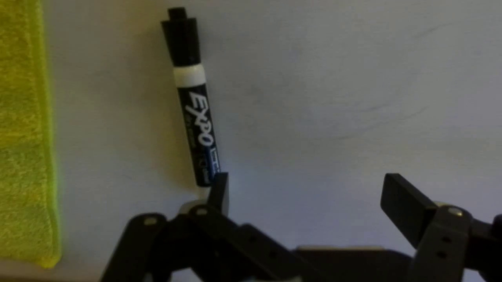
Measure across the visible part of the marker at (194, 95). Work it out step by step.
True span ≈ 1.6 cm
Endpoints: (179, 99), (206, 93)
Span in pixels = √((206 − 179)² + (99 − 93)²) = 28 px
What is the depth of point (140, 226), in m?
0.10
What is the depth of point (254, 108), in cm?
17.9
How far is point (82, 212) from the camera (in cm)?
20.8
